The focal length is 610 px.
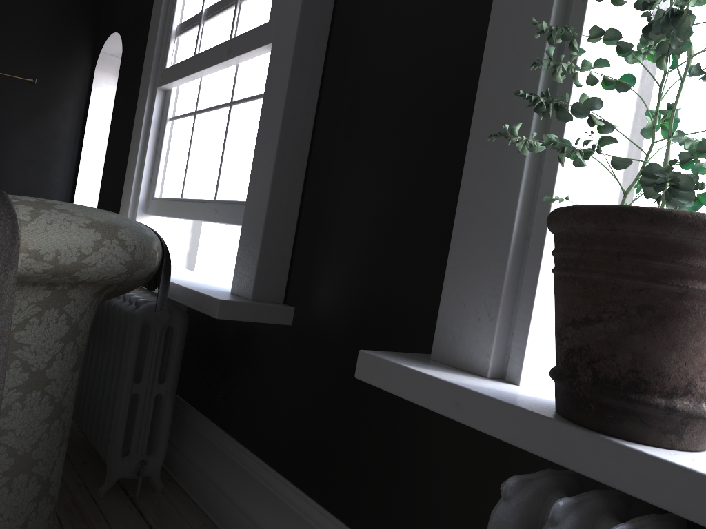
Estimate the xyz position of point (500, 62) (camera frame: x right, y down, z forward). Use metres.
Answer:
(0.33, -0.48, 1.38)

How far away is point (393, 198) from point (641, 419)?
1.09m

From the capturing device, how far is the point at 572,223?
95 cm

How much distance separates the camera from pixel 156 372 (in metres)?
2.55

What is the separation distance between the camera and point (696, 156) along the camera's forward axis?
44.9 inches

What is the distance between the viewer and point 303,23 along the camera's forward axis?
7.16 feet

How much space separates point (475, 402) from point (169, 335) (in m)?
1.83

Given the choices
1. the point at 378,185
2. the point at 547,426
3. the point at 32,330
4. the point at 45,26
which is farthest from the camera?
the point at 45,26

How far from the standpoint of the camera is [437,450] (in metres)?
1.58

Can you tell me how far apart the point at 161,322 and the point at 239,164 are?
2.46ft

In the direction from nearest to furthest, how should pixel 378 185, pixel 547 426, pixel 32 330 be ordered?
pixel 547 426
pixel 32 330
pixel 378 185

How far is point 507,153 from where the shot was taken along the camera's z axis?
52.5 inches

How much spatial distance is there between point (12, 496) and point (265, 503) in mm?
819

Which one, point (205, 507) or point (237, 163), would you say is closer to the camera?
point (205, 507)

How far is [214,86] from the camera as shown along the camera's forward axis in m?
3.01

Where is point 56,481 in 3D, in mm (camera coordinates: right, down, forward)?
(-930, 645, 1920)

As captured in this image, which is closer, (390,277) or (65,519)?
(390,277)

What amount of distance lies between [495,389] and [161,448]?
1.85 metres

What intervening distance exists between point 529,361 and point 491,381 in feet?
0.31

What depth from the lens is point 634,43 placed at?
4.98ft

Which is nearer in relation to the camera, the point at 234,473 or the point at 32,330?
the point at 32,330

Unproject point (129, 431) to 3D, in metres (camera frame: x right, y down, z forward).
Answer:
(-0.95, 0.66, 2.60)

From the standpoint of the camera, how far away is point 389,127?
6.25ft
